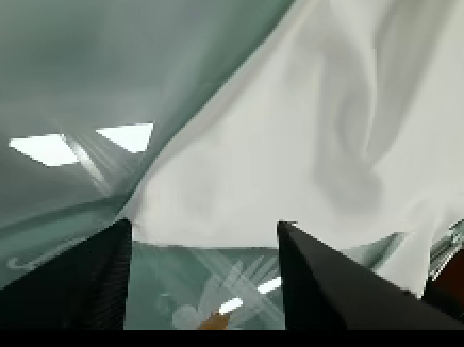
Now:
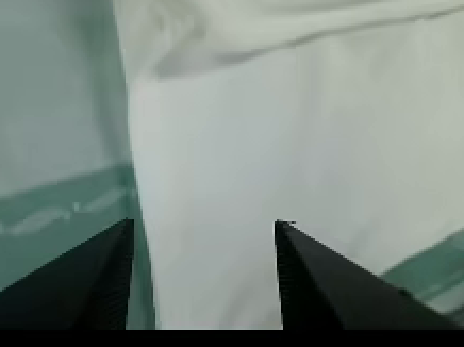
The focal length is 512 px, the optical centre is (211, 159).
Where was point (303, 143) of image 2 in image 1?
[318, 175]
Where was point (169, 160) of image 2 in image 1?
[216, 181]
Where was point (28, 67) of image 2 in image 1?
[139, 41]
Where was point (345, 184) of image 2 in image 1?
[325, 217]
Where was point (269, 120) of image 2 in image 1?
[308, 148]
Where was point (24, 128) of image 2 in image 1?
[99, 124]
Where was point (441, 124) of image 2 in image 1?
[402, 168]
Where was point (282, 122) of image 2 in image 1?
[315, 151]
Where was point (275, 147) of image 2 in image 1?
[299, 177]
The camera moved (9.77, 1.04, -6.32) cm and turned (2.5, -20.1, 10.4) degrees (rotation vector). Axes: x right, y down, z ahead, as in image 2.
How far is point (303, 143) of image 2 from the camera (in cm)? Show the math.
In image 1: (318, 175)
Lens distortion: small
Without the rotation = (318, 175) rotated by (-2.5, 20.1, -10.4) degrees = (533, 161)
Shift in x = 533 - 303 = 230 px
Pixels from centre = 533 - 211 = 322 px
Depth = (focal length · move right - pixels from centre · move ahead) / shift = (512 · 9.77 - 322 · (-6.32)) / 230 = (5002.24 - (-2035.04)) / 230 = 7037.28 / 230 = 30.6 cm
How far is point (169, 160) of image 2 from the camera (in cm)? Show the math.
In image 1: (216, 181)
Lens distortion: small
Without the rotation = (216, 181) rotated by (-2.5, 20.1, -10.4) degrees = (410, 187)
Shift in x = 410 - 169 = 241 px
Pixels from centre = 410 - 211 = 199 px
Depth = (focal length · move right - pixels from centre · move ahead) / shift = (512 · 9.77 - 199 · (-6.32)) / 241 = (5002.24 - (-1257.68)) / 241 = 6259.92 / 241 = 26.0 cm
